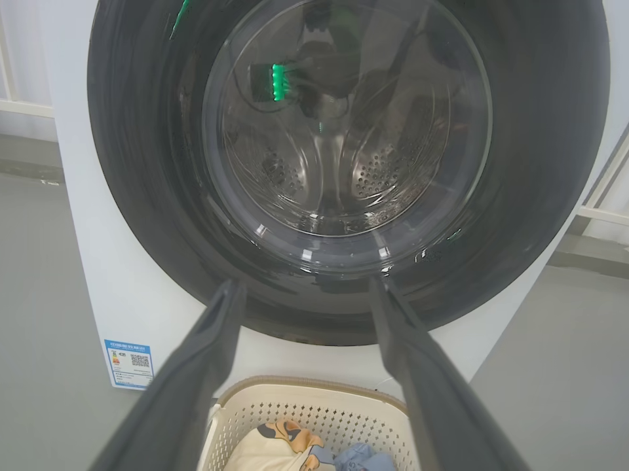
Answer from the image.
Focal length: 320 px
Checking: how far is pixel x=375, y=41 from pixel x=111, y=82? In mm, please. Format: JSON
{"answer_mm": 246}
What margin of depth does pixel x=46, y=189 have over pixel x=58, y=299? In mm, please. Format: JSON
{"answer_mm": 457}
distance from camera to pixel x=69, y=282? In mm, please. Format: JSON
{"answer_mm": 761}
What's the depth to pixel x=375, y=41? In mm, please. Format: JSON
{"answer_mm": 320}
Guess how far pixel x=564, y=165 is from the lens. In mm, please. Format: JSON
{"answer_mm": 309}
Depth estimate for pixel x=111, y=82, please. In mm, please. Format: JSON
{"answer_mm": 288}
